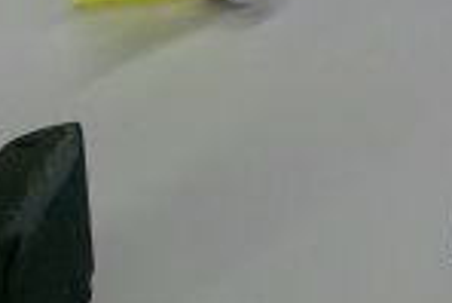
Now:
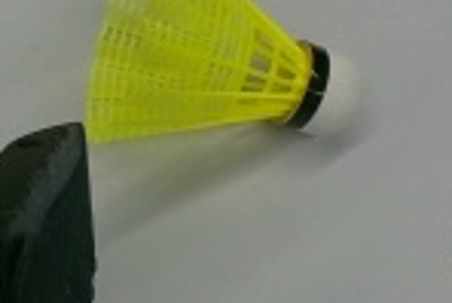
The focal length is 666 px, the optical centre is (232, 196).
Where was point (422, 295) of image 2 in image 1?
[326, 120]
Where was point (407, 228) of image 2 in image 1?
[314, 74]
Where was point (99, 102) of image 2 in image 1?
out of view
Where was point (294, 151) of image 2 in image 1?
[227, 22]
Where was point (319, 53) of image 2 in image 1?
out of view
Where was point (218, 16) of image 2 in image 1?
out of view
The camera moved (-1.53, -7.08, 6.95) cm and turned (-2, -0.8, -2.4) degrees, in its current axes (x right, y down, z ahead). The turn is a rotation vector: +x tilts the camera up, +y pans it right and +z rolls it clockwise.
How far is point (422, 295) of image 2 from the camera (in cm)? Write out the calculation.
Same point in image 1: (326, 120)
Lens distortion: small
Corrected for the turn = (326, 120) rotated by (2, 0.8, 2.4) degrees = (340, 100)
Disparity in y = 100 - 295 = -195 px
Pixels from centre = 100 - 196 = -96 px
Depth = (focal length * move down - pixels from centre * move ahead) / disparity = (666 * (-7.08) - (-96) * 6.95) / (-195) = (-4715.28 - (-667.2)) / (-195) = -4048.08 / (-195) = 20.8 cm
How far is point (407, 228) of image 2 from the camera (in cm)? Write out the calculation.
Same point in image 1: (314, 74)
Lens distortion: small
Corrected for the turn = (314, 74) rotated by (2, 0.8, 2.4) degrees = (330, 53)
Disparity in y = 53 - 228 = -175 px
Pixels from centre = 53 - 196 = -143 px
Depth = (focal length * move down - pixels from centre * move ahead) / disparity = (666 * (-7.08) - (-143) * 6.95) / (-175) = (-4715.28 - (-993.85)) / (-175) = -3721.43 / (-175) = 21.3 cm
